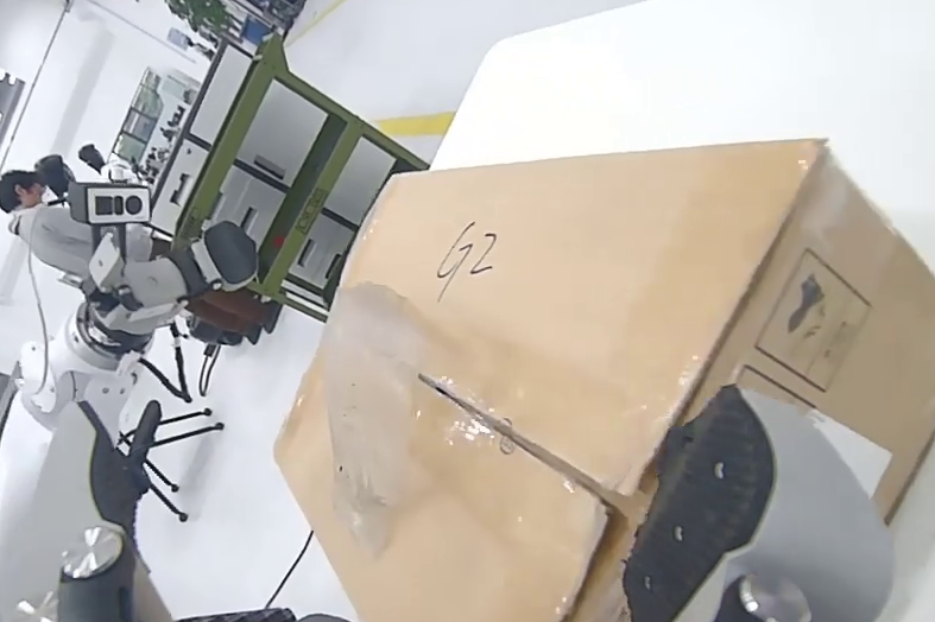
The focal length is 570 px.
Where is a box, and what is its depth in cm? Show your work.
Location: (520, 334)
Edges: (330, 562), (863, 195)
Span in the image = sqrt((863 - 330)**2 + (562 - 195)**2) = 647 px
Real span ~ 28.4 cm
Depth = focal length * real span / span in the image = 570 * 28.4 / 647 = 25.0 cm
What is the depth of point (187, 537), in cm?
292.9
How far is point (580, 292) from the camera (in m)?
0.215
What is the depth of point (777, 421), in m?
0.081
